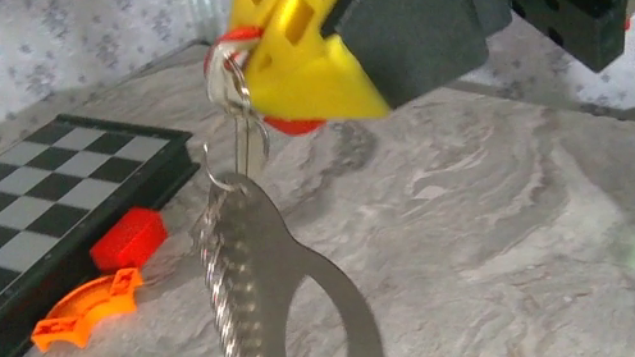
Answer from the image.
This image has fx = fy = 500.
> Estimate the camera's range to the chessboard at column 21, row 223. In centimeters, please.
42.9 cm
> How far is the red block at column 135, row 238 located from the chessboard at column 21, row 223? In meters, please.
0.101 m
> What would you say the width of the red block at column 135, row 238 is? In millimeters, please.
39 mm
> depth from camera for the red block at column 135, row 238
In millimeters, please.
428 mm
